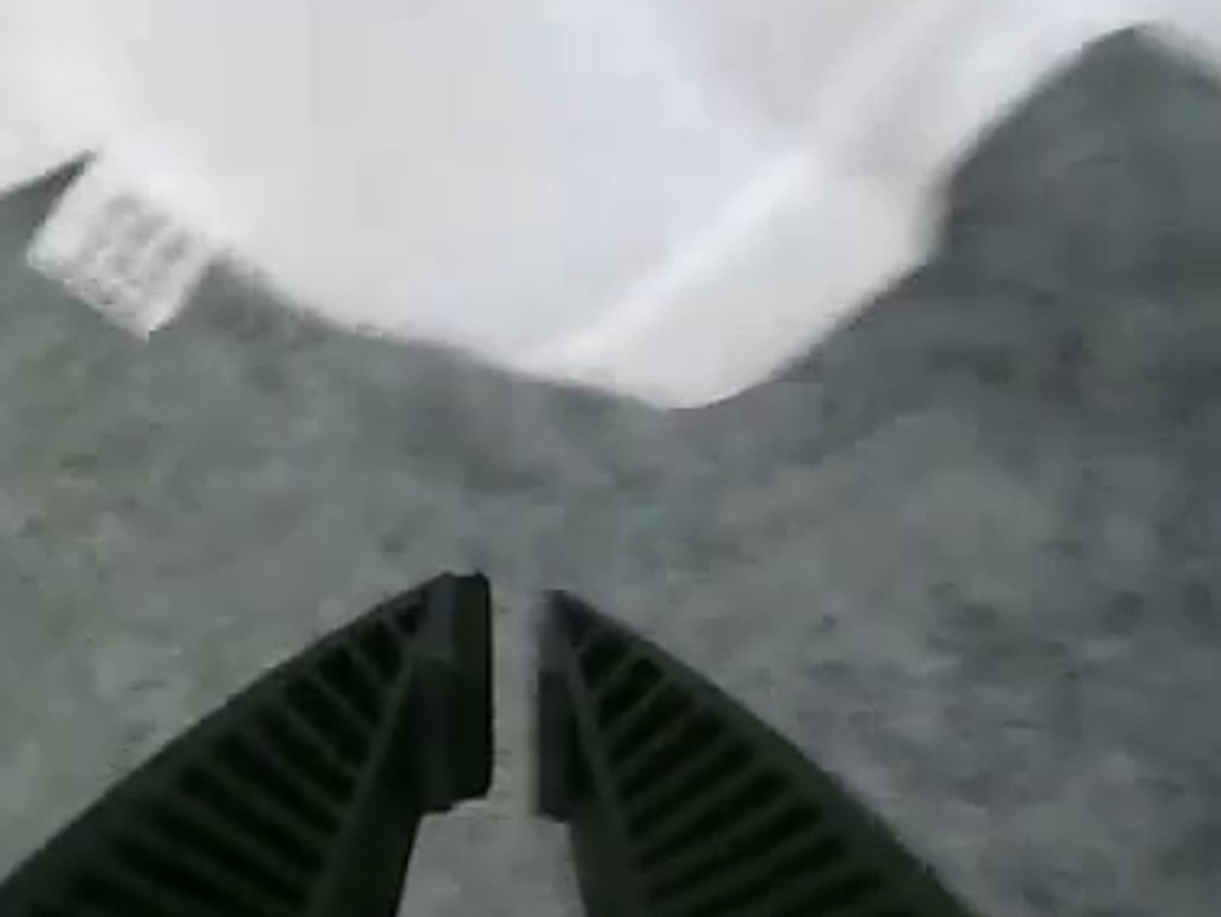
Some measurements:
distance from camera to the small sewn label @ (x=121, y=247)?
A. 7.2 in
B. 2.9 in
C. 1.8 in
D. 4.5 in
A. 7.2 in

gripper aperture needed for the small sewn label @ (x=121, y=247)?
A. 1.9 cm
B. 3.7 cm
A. 1.9 cm

